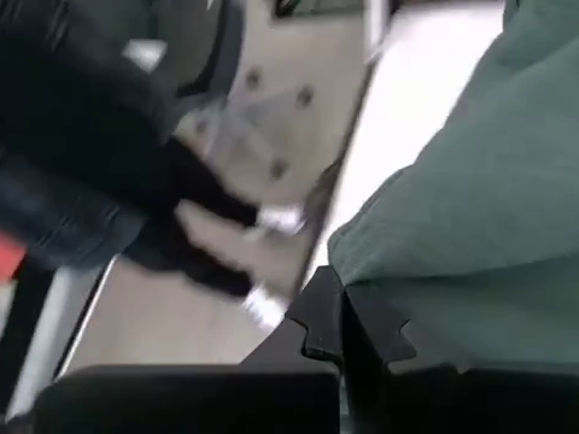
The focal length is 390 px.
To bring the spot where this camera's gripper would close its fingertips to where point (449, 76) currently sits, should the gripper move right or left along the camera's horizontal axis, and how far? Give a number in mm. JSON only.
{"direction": "right", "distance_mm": 248}

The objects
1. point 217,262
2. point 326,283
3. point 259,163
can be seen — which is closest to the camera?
point 326,283

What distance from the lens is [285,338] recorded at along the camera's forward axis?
65mm

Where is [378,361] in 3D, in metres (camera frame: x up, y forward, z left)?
(-0.024, 0.065, -0.015)

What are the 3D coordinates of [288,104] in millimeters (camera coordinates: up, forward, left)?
(559, 1943, 2)

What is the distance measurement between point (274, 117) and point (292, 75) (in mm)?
260

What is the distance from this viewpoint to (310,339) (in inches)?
2.56

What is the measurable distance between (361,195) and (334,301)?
0.545 m

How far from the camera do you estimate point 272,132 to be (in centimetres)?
191.7

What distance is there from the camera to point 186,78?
138.4 cm

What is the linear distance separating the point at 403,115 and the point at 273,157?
1.239m

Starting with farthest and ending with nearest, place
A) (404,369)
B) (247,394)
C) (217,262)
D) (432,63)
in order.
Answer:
(217,262) → (432,63) → (404,369) → (247,394)

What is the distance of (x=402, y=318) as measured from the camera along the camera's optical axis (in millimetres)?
73

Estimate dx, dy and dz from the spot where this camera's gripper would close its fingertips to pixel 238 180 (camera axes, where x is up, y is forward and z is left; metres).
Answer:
(0.195, 1.777, 0.258)

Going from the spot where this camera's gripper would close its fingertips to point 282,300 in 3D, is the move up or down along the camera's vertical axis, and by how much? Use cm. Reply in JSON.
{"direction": "down", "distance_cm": 29.2}

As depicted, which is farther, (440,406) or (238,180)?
(238,180)

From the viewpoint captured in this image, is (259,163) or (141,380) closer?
(141,380)

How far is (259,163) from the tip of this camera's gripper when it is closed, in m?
1.787

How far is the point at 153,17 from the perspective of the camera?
1609 millimetres

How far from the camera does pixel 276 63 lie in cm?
210.8

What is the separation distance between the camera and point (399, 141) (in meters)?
0.622

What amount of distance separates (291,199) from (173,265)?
721mm

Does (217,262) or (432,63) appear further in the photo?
(217,262)

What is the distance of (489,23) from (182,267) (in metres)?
0.929

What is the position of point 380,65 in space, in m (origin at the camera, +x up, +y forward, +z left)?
(0.272, 0.700, -0.164)

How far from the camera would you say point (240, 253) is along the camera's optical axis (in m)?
1.638

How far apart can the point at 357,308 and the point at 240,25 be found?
167.8 centimetres
